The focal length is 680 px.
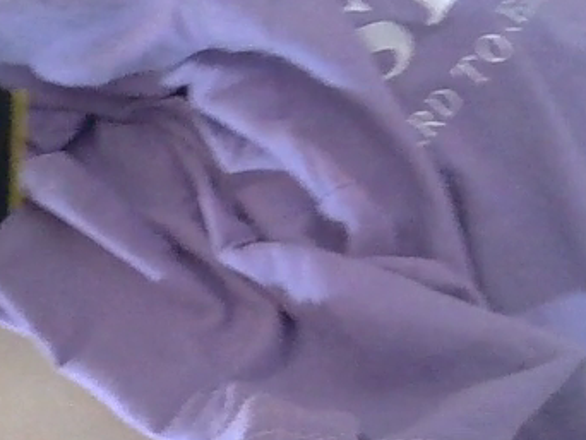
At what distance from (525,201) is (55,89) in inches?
7.50

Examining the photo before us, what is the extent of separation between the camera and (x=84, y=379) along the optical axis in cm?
23.3

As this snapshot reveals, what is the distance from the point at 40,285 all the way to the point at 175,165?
7.2 centimetres

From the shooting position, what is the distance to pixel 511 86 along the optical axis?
224 millimetres

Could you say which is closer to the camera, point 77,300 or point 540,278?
point 540,278

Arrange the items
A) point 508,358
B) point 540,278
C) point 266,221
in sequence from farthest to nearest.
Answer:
point 266,221 → point 540,278 → point 508,358

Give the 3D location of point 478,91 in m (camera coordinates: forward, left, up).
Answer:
(0.225, -0.058, 0.040)

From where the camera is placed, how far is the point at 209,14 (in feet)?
0.735

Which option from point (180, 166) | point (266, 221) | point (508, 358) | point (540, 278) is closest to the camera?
point (508, 358)

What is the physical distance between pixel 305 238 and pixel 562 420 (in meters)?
0.098

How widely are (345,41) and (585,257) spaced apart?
0.328 ft

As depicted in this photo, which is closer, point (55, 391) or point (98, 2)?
point (98, 2)

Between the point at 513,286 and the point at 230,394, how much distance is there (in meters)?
0.098

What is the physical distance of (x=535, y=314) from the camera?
220 mm

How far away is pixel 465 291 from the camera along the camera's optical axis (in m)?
0.213

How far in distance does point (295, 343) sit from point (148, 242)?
0.072 meters

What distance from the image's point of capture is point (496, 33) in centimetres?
22.8

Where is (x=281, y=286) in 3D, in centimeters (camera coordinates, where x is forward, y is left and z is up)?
(22.5, 0.4, -2.2)

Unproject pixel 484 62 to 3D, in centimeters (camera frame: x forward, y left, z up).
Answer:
(22.6, -5.9, 4.9)

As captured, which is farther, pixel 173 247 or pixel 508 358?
pixel 173 247

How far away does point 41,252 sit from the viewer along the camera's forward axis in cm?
25.7

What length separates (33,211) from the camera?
0.268m

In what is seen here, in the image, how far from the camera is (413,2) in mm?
229
